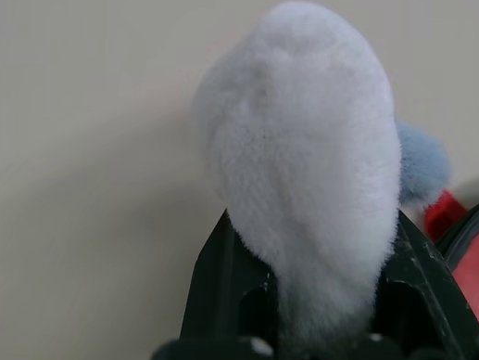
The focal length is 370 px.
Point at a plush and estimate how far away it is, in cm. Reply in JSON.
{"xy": [298, 133], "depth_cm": 6.2}
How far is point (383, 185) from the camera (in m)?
0.061
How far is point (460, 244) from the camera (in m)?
0.164
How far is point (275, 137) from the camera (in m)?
0.064
